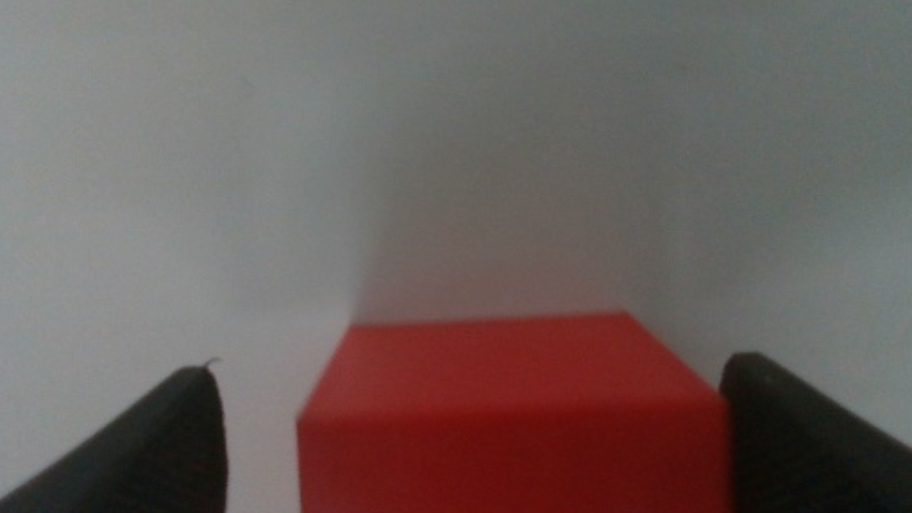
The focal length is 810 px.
### Tell me how to nudge the arm so it's aiming right at the red cube located at (x=505, y=420). (Unit: cm) Digits only. Use signs: + is left and up.
-0.4, 0.9

